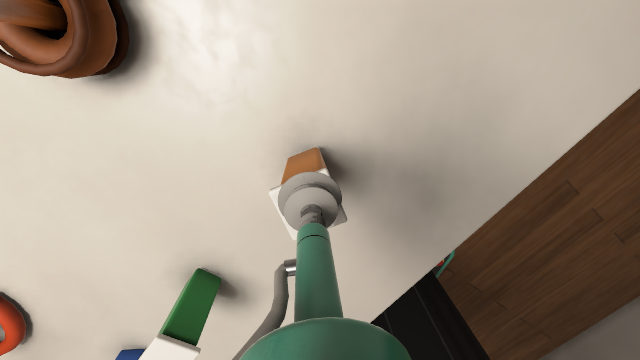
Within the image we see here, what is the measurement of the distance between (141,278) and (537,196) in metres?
1.546

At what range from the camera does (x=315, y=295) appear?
0.087 m

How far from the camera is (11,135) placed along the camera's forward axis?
238mm

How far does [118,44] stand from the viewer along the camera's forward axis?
20.9cm

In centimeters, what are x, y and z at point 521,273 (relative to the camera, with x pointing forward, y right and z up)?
(138.3, 113.8, -52.8)

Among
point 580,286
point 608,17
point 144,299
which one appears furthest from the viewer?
point 580,286

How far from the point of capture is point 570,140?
28.2 centimetres

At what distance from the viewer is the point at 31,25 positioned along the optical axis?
16.9 centimetres

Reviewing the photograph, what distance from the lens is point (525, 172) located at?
0.295 metres

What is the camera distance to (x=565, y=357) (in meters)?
1.644

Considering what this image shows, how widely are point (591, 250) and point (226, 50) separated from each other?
6.584 ft

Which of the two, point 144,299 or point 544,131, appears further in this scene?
point 144,299

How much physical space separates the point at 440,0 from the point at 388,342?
0.889ft

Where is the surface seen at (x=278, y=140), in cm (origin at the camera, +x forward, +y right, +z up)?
(25.9, -4.4, 4.2)

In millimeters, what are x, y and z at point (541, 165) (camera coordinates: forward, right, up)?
(293, 265, 17)

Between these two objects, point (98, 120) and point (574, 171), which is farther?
point (574, 171)

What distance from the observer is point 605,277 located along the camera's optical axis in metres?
1.445

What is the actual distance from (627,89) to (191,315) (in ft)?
1.731

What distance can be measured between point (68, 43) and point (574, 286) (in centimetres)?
225.0

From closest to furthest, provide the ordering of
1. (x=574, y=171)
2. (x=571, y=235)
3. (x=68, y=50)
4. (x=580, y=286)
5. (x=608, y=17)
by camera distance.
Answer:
(x=68, y=50) → (x=608, y=17) → (x=574, y=171) → (x=571, y=235) → (x=580, y=286)

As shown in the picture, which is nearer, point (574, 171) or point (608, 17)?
point (608, 17)

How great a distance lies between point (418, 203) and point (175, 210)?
0.289 meters

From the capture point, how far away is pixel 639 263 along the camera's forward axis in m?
1.417
